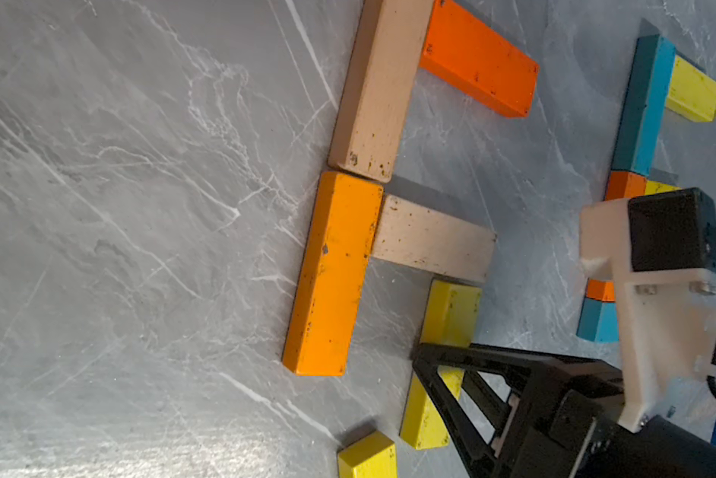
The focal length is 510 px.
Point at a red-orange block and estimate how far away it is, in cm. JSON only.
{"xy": [478, 54], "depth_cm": 26.0}
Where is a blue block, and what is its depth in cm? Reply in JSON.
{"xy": [643, 106], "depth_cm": 36.4}
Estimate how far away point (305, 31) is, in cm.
21.9
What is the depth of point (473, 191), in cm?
29.7
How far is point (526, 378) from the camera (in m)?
0.231
